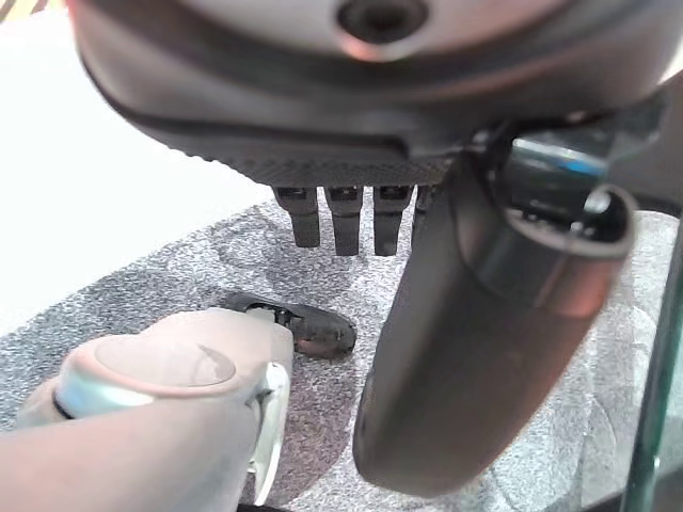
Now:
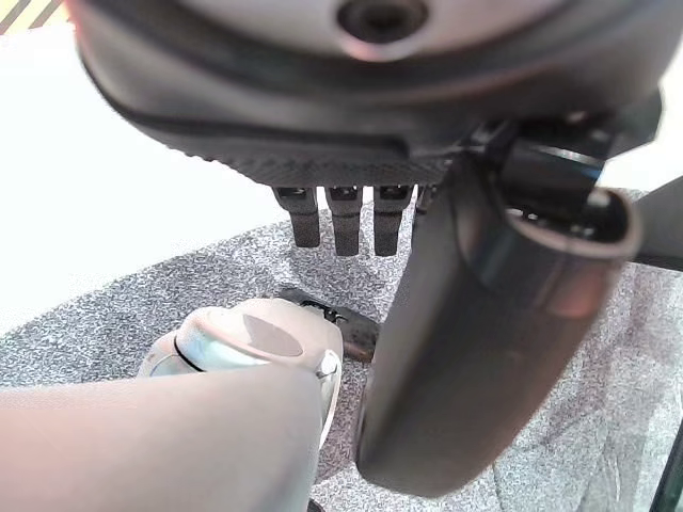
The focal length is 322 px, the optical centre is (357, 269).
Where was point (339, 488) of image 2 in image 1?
[324, 496]
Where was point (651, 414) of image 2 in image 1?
[636, 362]
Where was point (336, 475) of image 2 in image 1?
[319, 483]
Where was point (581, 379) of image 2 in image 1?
hidden
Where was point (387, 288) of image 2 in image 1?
[344, 278]
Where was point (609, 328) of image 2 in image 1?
hidden
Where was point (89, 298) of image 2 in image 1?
[15, 340]
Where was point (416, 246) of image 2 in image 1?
on the gripper
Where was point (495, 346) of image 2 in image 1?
on the gripper
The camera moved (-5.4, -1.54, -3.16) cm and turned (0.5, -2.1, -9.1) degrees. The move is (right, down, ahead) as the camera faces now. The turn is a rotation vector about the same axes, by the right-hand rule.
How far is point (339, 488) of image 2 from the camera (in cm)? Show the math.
Same point in image 1: (324, 496)
Lens distortion: small
With the camera's turn undone = (324, 496) rotated by (-0.5, 2.1, 9.1) degrees = (300, 492)
Shift in x = 300 - 339 = -39 px
Pixels from centre = 300 - 357 = -57 px
Depth = (focal length * move right - pixels from centre * move ahead) / shift = (322 * (-5.4) - (-57) * (-3.16)) / (-39) = (-1738.8 - 180.12) / (-39) = -1918.92 / (-39) = 49.2 cm
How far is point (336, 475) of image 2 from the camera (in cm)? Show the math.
Same point in image 1: (319, 483)
Lens distortion: small
With the camera's turn undone = (319, 483) rotated by (-0.5, 2.1, 9.1) degrees = (297, 478)
Shift in x = 297 - 336 = -39 px
Pixels from centre = 297 - 357 = -60 px
Depth = (focal length * move right - pixels from centre * move ahead) / shift = (322 * (-5.4) - (-60) * (-3.16)) / (-39) = (-1738.8 - 189.6) / (-39) = -1928.4 / (-39) = 49.4 cm
